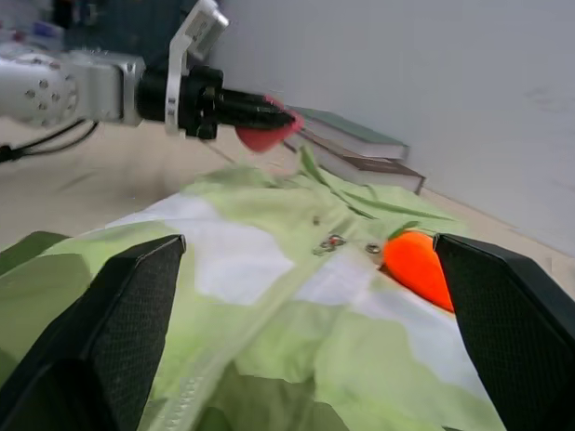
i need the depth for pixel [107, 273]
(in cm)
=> ~7.1cm
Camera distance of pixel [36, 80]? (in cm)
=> ~26.0cm
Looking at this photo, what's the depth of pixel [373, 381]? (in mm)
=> ~190mm
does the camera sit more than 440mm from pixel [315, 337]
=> no
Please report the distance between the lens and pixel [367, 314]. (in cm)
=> ~24.4cm
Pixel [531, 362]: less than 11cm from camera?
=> yes
